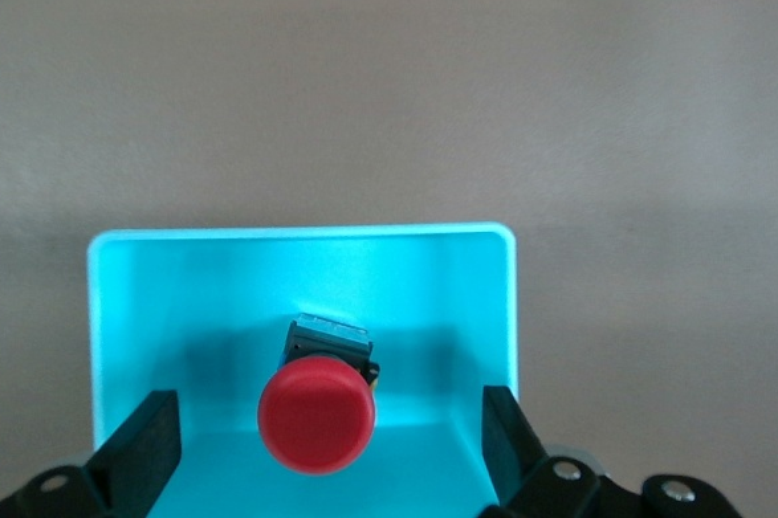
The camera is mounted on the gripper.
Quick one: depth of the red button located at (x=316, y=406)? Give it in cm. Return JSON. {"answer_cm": 16.1}
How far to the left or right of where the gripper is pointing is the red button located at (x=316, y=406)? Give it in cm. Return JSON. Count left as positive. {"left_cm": 0.5}
